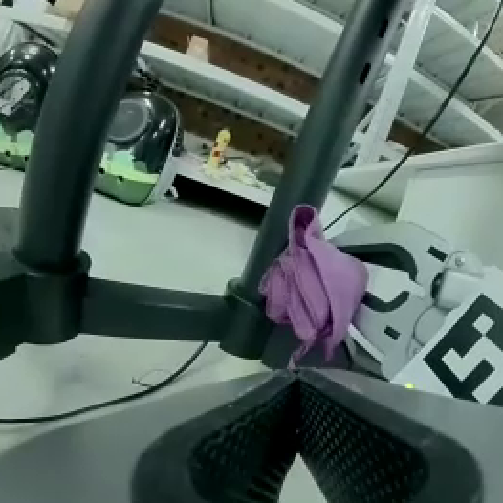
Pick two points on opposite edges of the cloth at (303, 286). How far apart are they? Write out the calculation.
Actual size ≈ 7.8 cm
Opposite edges: (267, 272), (357, 309)
Size in the image = √((357 − 267)² + (309 − 272)²) = 97 px
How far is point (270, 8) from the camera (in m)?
1.141
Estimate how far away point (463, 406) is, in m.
0.072
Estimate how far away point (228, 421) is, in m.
0.069
